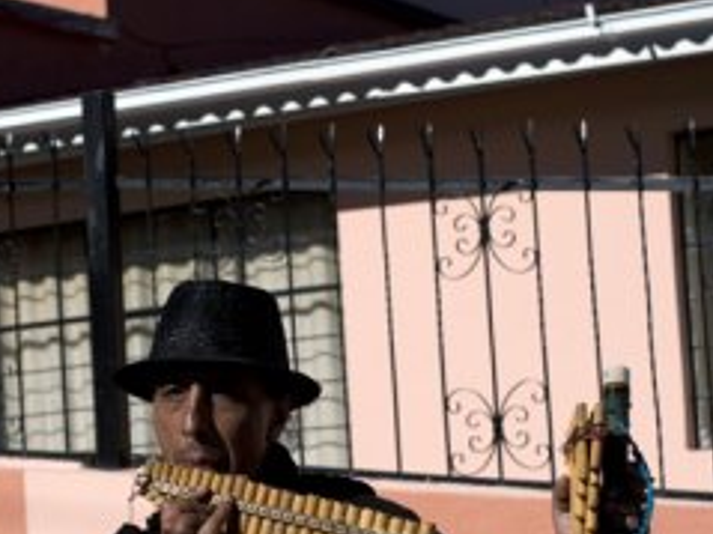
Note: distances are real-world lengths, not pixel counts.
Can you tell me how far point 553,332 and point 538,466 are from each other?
956 mm

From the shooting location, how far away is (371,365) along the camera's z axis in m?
9.57

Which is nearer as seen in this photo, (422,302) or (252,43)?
(422,302)

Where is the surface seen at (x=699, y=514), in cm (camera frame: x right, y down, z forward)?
(94, 68, 577)

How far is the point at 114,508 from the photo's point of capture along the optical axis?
666 centimetres

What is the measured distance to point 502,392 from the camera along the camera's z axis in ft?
29.7

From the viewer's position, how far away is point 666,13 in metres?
8.11

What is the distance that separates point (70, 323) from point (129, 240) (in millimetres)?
527

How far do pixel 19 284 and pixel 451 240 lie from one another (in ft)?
8.31

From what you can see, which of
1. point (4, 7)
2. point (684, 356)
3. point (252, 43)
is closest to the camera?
point (684, 356)

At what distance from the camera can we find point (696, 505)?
19.0 ft

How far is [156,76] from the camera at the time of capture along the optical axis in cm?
1201

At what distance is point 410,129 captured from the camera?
31.1ft

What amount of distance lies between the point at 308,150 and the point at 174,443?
273 inches

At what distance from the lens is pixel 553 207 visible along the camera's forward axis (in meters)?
9.15

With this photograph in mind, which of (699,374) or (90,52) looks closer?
(699,374)

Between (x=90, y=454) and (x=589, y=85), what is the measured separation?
3.23 meters

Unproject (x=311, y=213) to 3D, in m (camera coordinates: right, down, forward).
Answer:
(-0.21, -0.25, 9.90)

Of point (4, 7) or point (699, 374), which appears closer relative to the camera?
point (699, 374)

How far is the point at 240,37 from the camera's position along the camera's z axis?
1305 cm

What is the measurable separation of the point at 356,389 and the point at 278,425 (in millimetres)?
6583

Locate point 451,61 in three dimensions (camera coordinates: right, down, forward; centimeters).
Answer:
(39, -84, 862)

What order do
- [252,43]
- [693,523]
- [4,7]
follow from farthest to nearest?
1. [252,43]
2. [4,7]
3. [693,523]
